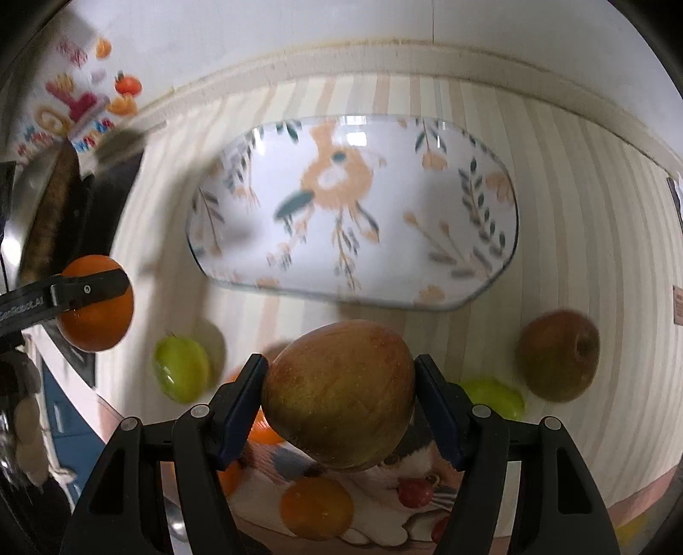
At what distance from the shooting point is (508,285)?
174 millimetres

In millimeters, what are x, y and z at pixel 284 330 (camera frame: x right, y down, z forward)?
(-44, 33, 206)

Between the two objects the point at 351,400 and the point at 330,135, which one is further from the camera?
the point at 330,135

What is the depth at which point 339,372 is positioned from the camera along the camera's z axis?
87mm

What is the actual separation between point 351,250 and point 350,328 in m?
0.102

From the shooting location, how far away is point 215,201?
225 mm

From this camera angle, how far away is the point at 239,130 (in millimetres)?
261

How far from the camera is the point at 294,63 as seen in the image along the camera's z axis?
236mm

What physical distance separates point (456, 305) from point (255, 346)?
16.1cm

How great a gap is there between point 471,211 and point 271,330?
18.4 cm

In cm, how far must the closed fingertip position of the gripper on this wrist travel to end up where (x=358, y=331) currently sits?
3.4

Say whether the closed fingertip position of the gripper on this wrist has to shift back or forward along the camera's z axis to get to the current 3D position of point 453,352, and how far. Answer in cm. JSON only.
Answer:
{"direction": "forward", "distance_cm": 4.7}

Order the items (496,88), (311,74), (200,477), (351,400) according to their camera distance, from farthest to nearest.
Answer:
1. (311,74)
2. (496,88)
3. (351,400)
4. (200,477)

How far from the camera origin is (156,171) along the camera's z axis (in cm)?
29.1

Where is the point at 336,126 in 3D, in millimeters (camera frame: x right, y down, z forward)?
(-3, -148, 208)

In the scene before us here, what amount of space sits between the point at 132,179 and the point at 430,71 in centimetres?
45.9

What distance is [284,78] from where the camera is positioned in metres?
0.260

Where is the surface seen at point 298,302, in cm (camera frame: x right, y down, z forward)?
(-3.2, 1.1, 20.7)

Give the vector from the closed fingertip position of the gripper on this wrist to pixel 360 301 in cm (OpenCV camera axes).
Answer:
(1.4, -2.8, 6.7)

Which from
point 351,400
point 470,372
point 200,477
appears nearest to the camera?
point 200,477

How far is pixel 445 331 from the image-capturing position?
0.180 meters

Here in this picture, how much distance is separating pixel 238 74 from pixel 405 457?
463mm

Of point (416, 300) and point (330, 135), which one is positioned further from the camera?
point (330, 135)

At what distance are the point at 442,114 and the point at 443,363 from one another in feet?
0.769

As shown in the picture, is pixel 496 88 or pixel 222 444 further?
pixel 496 88

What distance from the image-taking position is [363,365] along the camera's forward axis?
8.9 cm

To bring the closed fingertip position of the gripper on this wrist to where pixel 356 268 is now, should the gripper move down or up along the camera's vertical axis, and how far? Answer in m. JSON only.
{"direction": "up", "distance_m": 0.051}
